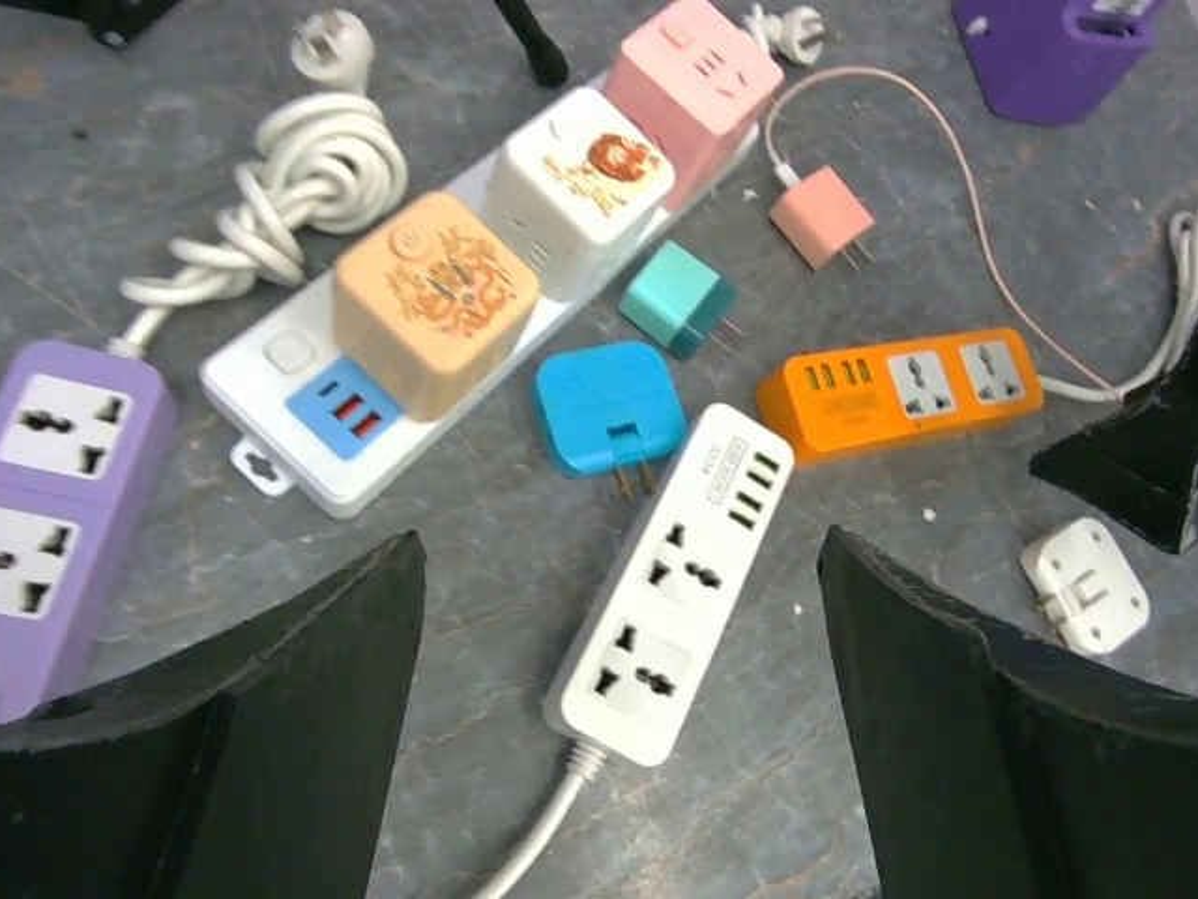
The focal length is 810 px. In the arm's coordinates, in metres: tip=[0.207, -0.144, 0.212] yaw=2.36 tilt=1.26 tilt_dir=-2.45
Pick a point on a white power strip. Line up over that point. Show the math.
White power strip: at (635, 665)
Where the gripper would land: (479, 669)
Offset right in the image ≈ 0.058 m
Offset up in the image ≈ 0.000 m
Image right, in the arm's axes = (cos(yaw), sin(yaw)) = (cos(2.36), sin(2.36)) = (-0.710, 0.704)
Image up, in the arm's axes = (-sin(yaw), cos(yaw)) = (-0.704, -0.710)
Move = offset right × image right + offset up × image up = 0.058 × (-0.710, 0.704) + 0.000 × (-0.704, -0.710) = (-0.041, 0.041) m
New position = tip + move = (0.207, -0.144) + (-0.041, 0.041) = (0.166, -0.103) m
Distance to move = √((-0.041)² + 0.041²) = 0.058 m
Lined up already (within 0.02 m)? 0.058 ≥ 0.02, so no
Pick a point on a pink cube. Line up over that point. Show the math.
Pink cube: at (695, 79)
Where the gripper would land: (479, 669)
Offset right in the image ≈ 0.065 m
Offset up in the image ≈ 0.241 m
Image right, in the arm's axes = (cos(yaw), sin(yaw)) = (cos(2.36), sin(2.36)) = (-0.710, 0.704)
Image up, in the arm's axes = (-sin(yaw), cos(yaw)) = (-0.704, -0.710)
Move = offset right × image right + offset up × image up = 0.065 × (-0.710, 0.704) + 0.241 × (-0.704, -0.710) = (-0.216, -0.125) m
New position = tip + move = (0.207, -0.144) + (-0.216, -0.125) = (-0.009, -0.269) m
Distance to move = √((-0.216)² + (-0.125)²) = 0.250 m
Lined up already (within 0.02 m)? 0.250 ≥ 0.02, so no
